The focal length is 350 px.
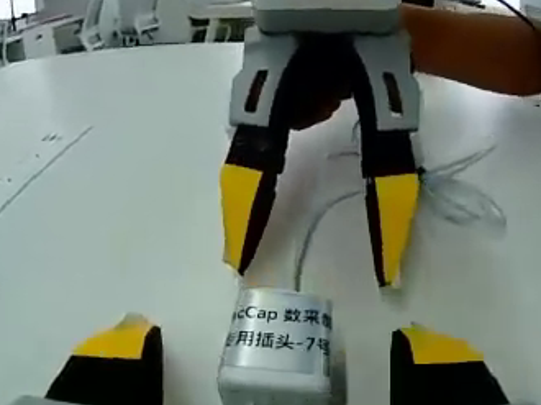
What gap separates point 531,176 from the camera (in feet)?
0.823

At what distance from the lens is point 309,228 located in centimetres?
20.9

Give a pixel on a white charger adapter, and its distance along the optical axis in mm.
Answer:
(276, 356), 103 mm

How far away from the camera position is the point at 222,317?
0.518 ft

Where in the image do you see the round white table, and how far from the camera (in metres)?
[15,204], 0.222 metres

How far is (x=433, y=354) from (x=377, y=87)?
0.130 metres

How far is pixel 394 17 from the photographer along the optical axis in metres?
0.150

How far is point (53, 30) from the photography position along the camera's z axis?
94.61 inches

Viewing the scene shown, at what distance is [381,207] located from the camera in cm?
15.2

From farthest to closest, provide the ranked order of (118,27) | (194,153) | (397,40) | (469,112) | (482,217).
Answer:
(118,27) → (469,112) → (194,153) → (482,217) → (397,40)

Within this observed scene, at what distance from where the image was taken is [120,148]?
29.5 cm

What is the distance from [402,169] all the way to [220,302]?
0.109 m

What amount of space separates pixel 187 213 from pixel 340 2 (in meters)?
0.156

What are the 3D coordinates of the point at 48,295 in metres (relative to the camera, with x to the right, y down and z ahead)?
(-0.121, 0.055, 0.158)

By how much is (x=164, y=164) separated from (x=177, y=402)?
19.3 centimetres

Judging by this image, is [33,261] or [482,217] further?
[482,217]

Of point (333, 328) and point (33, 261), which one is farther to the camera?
point (33, 261)

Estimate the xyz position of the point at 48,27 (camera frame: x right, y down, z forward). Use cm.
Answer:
(-198.0, -149.4, 229.7)

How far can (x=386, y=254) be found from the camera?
0.483 ft
